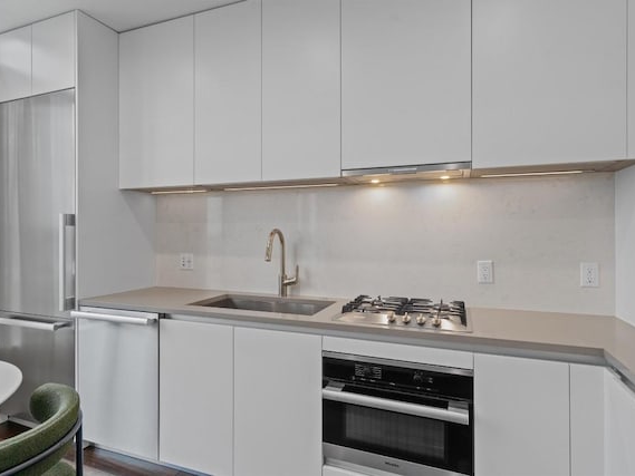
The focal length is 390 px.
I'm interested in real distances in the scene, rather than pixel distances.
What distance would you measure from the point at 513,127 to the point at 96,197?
2.25 meters

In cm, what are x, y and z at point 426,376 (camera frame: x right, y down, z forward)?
(43, 54, 153)

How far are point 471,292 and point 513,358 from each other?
2.09 feet

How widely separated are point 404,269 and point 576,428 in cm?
102

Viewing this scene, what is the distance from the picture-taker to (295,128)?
2008 mm

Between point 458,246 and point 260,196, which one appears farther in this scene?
point 260,196

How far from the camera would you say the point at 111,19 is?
231 centimetres

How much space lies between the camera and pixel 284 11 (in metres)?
2.03

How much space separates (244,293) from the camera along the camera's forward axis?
2.48m

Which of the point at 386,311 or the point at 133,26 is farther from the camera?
the point at 133,26

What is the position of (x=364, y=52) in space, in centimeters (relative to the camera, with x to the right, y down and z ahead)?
(22, -89, 187)

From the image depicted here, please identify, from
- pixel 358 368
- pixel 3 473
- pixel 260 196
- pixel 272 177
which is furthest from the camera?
pixel 260 196

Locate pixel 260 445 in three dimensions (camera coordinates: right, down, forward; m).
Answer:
(-0.26, 0.96, 1.81)

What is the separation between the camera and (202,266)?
264 centimetres

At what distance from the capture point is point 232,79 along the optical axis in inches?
84.8

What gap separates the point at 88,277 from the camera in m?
2.25

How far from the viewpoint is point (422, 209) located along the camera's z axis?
213 cm

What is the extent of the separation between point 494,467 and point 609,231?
1.18 metres

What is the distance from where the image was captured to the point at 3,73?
2422 millimetres

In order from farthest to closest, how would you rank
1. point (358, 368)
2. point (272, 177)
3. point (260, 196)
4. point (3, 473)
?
point (260, 196)
point (272, 177)
point (358, 368)
point (3, 473)

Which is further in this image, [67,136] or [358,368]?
[67,136]

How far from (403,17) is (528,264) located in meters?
1.32

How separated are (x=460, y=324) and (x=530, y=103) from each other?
958mm
